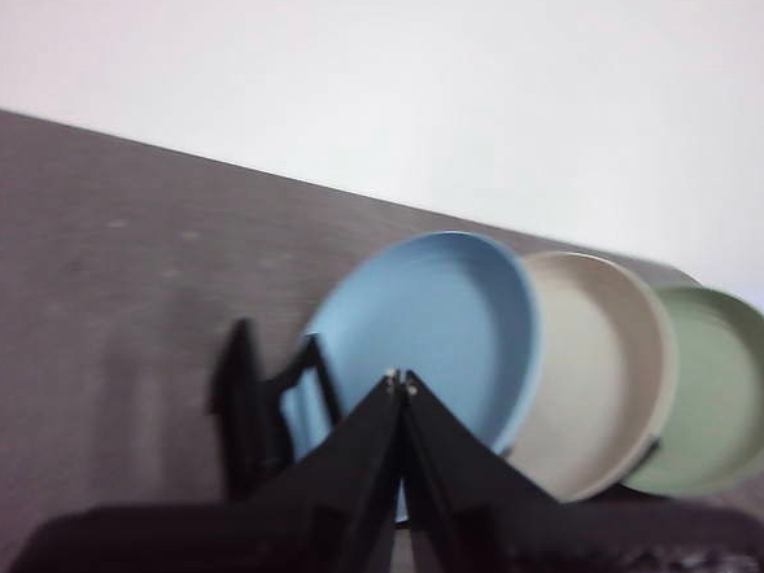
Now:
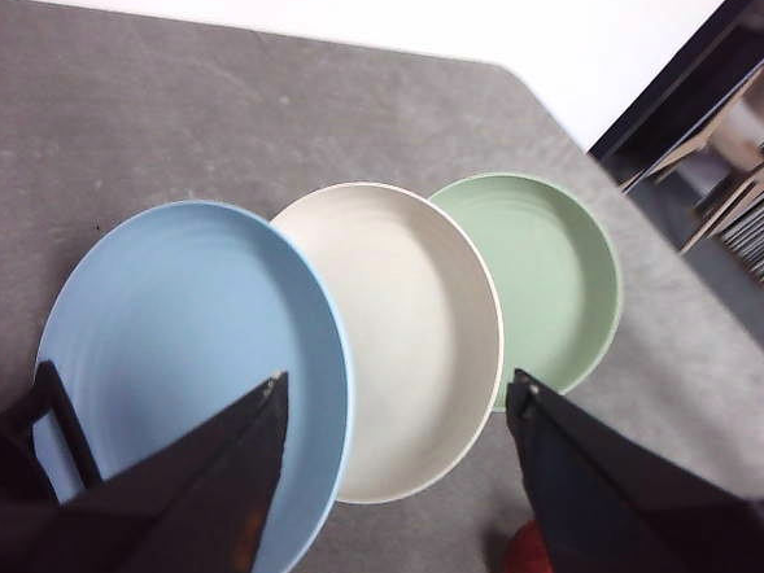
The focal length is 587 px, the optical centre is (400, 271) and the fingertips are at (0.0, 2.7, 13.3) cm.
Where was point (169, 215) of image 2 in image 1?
[420, 244]
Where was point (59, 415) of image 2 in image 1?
[320, 374]
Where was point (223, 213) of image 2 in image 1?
[462, 242]
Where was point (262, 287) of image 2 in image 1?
[478, 310]
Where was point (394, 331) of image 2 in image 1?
[573, 379]
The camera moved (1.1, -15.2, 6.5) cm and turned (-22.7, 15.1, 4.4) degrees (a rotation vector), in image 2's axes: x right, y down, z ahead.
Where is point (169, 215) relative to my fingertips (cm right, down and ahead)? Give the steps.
In image 1: (420, 244)
Lens distortion: small
Corrected for the turn = (420, 244) rotated by (22.7, -15.1, -4.4) degrees = (242, -8)
Shift in y = -8 - 215 = -223 px
Pixels from centre = -8 - 271 = -279 px
Depth = (focal length * move down - pixels from centre * move ahead) / shift = (587 * (-15.2) - (-279) * 6.5) / (-223) = (-8922.4 - (-1813.5)) / (-223) = -7108.9 / (-223) = 31.9 cm
Right of the camera = (x - centre x) * depth / focal length = (169 - 400) * 31.9 / 587 = -12.6 cm
Down from the camera = (y - centre y) * depth / focal length = (215 - 271) * 31.9 / 587 = -3.0 cm
From the fingertips = (right, down, depth) - fingertips = (-12.6, -3.0, 31.9) - (0.0, 2.7, 13.3) = (-12.6, -5.7, 18.6) cm
If I closed now, would that point be between the fingertips? no
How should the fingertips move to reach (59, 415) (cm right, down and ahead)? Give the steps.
In image 1: (320, 374)
Lens distortion: small
Corrected for the turn = (320, 374) rotated by (22.7, -15.1, -4.4) degrees = (149, 149)
Shift in y = 149 - 415 = -266 px
Pixels from centre = 149 - 271 = -122 px
Depth = (focal length * move down - pixels from centre * move ahead) / shift = (587 * (-15.2) - (-122) * 6.5) / (-266) = (-8922.4 - (-793)) / (-266) = -8129.4 / (-266) = 30.6 cm
Right of the camera: about -17.6 cm
Down from the camera: about 7.4 cm
From the fingertips = (right, down, depth) - fingertips = (-17.6, 7.4, 30.6) - (0.0, 2.7, 13.3) = (-17.6, 4.7, 17.3) cm
If I closed now, would that point be between the fingertips? no
